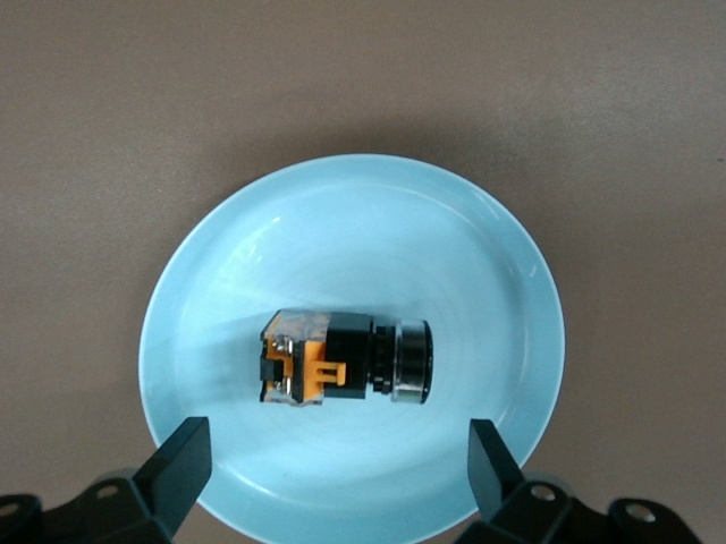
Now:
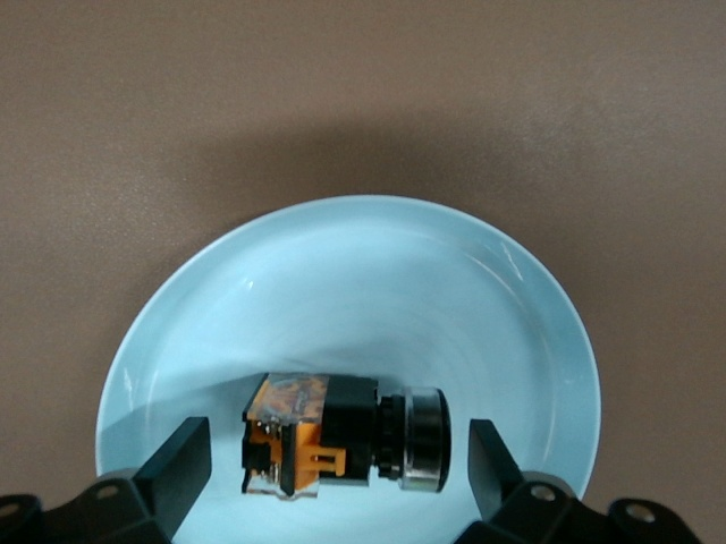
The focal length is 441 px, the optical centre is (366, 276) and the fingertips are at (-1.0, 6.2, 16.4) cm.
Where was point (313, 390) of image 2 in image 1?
[318, 321]
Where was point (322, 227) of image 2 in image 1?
[325, 183]
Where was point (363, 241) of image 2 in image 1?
[361, 197]
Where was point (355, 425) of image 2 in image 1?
[354, 345]
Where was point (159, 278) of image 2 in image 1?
[187, 229]
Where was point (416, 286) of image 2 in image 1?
[408, 237]
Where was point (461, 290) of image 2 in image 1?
[445, 240]
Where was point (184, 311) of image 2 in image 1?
[209, 255]
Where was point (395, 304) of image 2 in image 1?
[389, 252]
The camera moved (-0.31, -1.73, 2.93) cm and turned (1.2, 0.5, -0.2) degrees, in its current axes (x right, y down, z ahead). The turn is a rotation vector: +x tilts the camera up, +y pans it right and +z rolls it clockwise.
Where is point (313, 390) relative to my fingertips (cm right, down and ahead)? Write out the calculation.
In image 1: (318, 321)
Lens distortion: small
Without the rotation = (318, 321) rotated by (-1.2, -0.5, 0.2) degrees = (314, 330)
Disparity in y = 330 - 390 = -60 px
Pixels from centre = 330 - 276 = 54 px
Depth = (focal length * move down - pixels from centre * move ahead) / disparity = (441 * (-1.73) - 54 * 2.93) / (-60) = (-762.93 - 158.22) / (-60) = -921.15 / (-60) = 15.4 cm
Right of the camera = (x - centre x) * depth / focal length = (313 - 366) * 15.4 / 441 = -1.9 cm
Down from the camera = (y - centre y) * depth / focal length = (390 - 276) * 15.4 / 441 = 4.0 cm
From the fingertips = (right, down, depth) - fingertips = (-1.9, 4.0, 15.4) - (-1.0, 6.2, 16.4) = (-0.9, -2.2, -1.0) cm
Between the fingers? no
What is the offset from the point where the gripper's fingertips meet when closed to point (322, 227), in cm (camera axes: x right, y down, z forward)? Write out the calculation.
In image 1: (325, 183)
Lens distortion: small
Without the rotation = (325, 183) rotated by (-1.2, -0.5, 0.2) degrees = (322, 192)
Disparity in y = 192 - 227 = -35 px
Pixels from centre = 192 - 276 = -84 px
Depth = (focal length * move down - pixels from centre * move ahead) / disparity = (441 * (-1.73) - (-84) * 2.93) / (-35) = (-762.93 - (-246.12)) / (-35) = -516.81 / (-35) = 14.8 cm
Right of the camera = (x - centre x) * depth / focal length = (322 - 366) * 14.8 / 441 = -1.5 cm
Down from the camera = (y - centre y) * depth / focal length = (227 - 276) * 14.8 / 441 = -1.6 cm
From the fingertips = (right, down, depth) - fingertips = (-1.5, -1.6, 14.8) - (-1.0, 6.2, 16.4) = (-0.5, -7.8, -1.6) cm
Between the fingers? no
